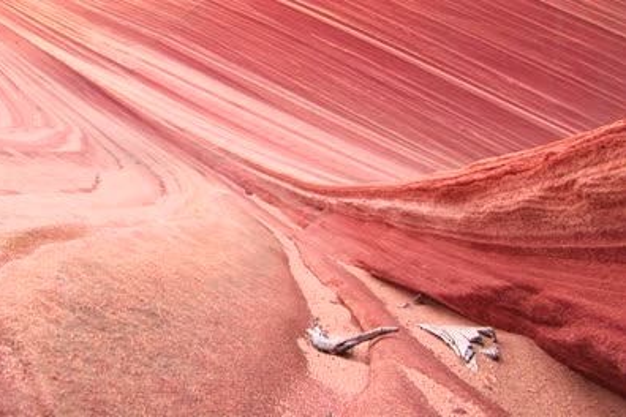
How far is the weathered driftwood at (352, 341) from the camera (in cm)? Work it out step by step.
Edges: (305, 329), (397, 330)
Real size ≈ 20.8 cm
Size in the image = √((397 - 305)² + (330 - 329)²) = 92 px
Focal length ≈ 720 px
Distance from the camera = focal length · real size / size in the image = 720 · 20.8 / 92 = 162.8 cm
